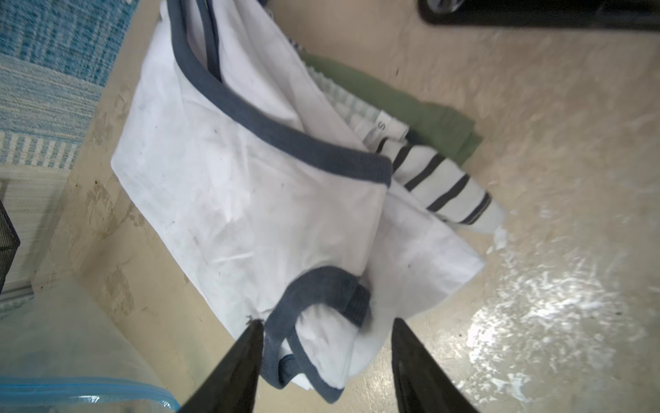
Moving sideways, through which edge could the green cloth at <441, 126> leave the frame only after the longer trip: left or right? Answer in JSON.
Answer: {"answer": "left"}
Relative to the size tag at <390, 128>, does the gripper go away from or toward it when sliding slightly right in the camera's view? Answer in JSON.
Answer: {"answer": "toward"}
